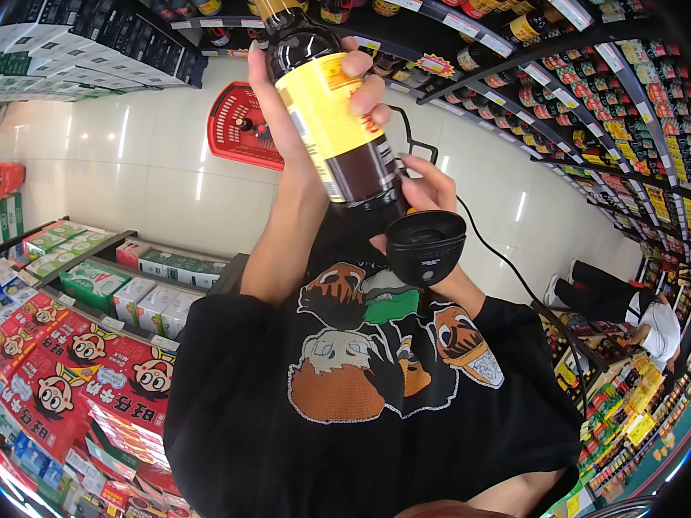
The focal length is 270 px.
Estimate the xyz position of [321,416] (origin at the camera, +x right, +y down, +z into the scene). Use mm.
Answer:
(-17, 125, 182)

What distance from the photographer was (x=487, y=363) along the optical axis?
0.230 m

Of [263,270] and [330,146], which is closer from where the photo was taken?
[330,146]

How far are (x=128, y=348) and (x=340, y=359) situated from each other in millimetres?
683

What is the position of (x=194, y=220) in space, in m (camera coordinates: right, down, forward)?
(-0.918, -0.230, 1.419)

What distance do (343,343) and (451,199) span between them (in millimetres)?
178

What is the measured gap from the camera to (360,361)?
0.773ft

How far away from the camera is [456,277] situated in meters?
0.344

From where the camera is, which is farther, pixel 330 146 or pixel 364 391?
pixel 364 391

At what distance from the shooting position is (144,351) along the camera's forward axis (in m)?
0.546

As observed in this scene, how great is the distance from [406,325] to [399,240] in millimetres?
103

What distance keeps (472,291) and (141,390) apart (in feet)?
2.409

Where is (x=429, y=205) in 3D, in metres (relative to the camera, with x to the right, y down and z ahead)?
(0.070, -0.044, 0.211)

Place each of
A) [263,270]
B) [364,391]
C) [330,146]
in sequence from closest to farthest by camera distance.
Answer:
[330,146] < [364,391] < [263,270]

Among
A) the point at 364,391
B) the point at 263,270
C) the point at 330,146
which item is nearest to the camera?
the point at 330,146

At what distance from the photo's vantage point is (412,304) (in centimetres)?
30.3

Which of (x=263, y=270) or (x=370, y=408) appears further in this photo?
(x=263, y=270)

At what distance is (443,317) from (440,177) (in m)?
0.159

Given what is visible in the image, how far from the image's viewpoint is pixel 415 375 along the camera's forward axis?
8.65 inches

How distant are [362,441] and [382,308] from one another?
164 mm

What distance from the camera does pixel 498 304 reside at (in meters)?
0.361

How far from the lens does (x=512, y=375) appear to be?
22.9 centimetres

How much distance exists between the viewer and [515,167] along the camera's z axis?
1259 mm
